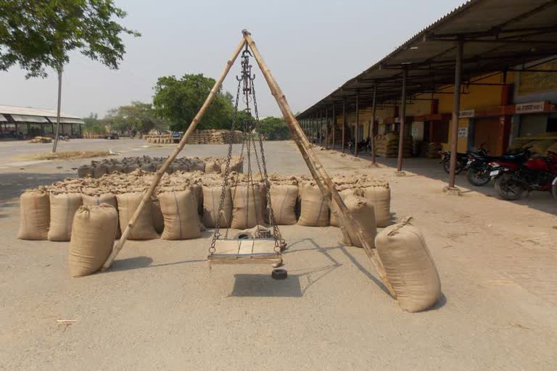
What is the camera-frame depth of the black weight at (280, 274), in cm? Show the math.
Edge pixels: (270, 274), (287, 274)
Real size across the view ≈ 18.7 cm
Size in pixels = 287 − 270 = 17 px
Focal length ≈ 360 px
Depth = focal length × real size ÷ size in pixels = 360 × 18.7 ÷ 17 = 396.0 cm
